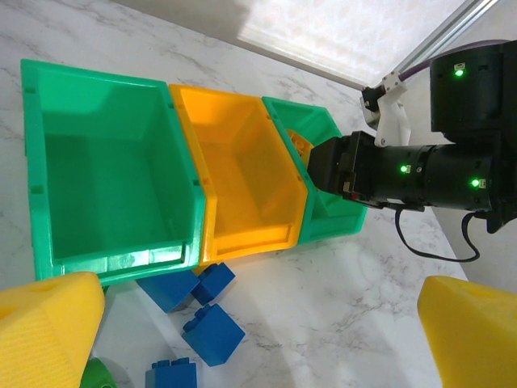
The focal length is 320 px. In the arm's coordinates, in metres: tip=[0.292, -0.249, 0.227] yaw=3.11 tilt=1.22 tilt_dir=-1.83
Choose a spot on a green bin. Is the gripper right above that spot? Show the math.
Green bin: pixel (117, 200)
Going straight down, the gripper lands at: (117, 369)
Gap right in the image ≈ -0.039 m
Gap up in the image ≈ 0.142 m
Image right, in the arm's axes = (cos(yaw), sin(yaw)) = (cos(3.11), sin(3.11)) = (-1.000, 0.032)
Image up, in the arm's axes = (-sin(yaw), cos(yaw)) = (-0.032, -1.000)
Move = gap right × image right + gap up × image up = -0.039 × (-1.000, 0.032) + 0.142 × (-0.032, -1.000) = (0.034, -0.143) m
Target = tip + move = (0.292, -0.249) + (0.034, -0.143) = (0.326, -0.392) m
Distance to move = √(0.034² + (-0.143)²) = 0.147 m
Lined up (within 0.02 m)? 0.147 ≥ 0.02, so no
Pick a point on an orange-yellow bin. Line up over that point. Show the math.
Orange-yellow bin: pixel (252, 182)
Going straight down, the gripper lands at: (117, 369)
Gap right in the image ≈ 0.101 m
Gap up in the image ≈ 0.210 m
Image right, in the arm's axes = (cos(yaw), sin(yaw)) = (cos(3.11), sin(3.11)) = (-1.000, 0.032)
Image up, in the arm's axes = (-sin(yaw), cos(yaw)) = (-0.032, -1.000)
Move = gap right × image right + gap up × image up = 0.101 × (-1.000, 0.032) + 0.210 × (-0.032, -1.000) = (-0.108, -0.207) m
Target = tip + move = (0.292, -0.249) + (-0.108, -0.207) = (0.184, -0.456) m
Distance to move = √((-0.108)² + (-0.207)²) = 0.233 m
Already lined up (within 0.02 m)? 0.233 ≥ 0.02, so no
